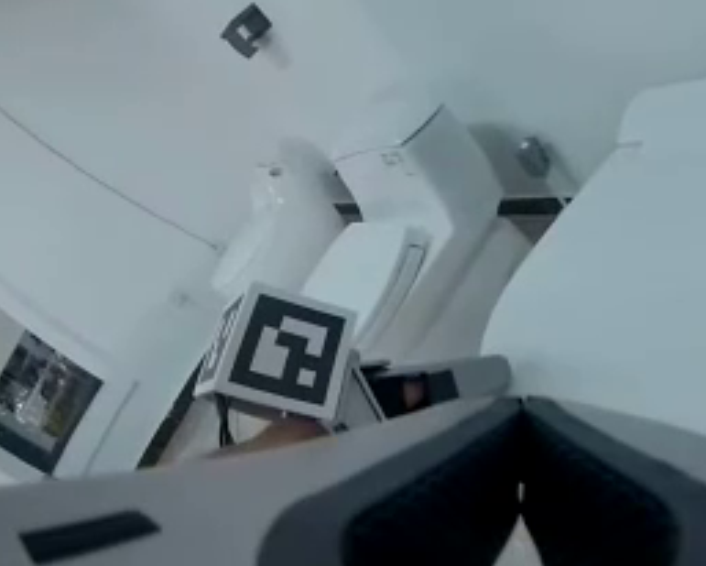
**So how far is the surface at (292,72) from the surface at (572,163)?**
~109.5 centimeters.

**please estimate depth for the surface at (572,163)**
~97.0 centimeters.

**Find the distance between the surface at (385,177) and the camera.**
~102.8 centimeters.

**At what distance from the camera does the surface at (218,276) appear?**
~199.5 centimeters.

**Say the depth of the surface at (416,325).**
~99.8 centimeters.

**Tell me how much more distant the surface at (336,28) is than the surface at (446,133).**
~23.0 centimeters.

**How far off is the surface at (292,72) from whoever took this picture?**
~150.5 centimeters.

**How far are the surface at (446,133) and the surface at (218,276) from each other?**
~139.7 centimeters.

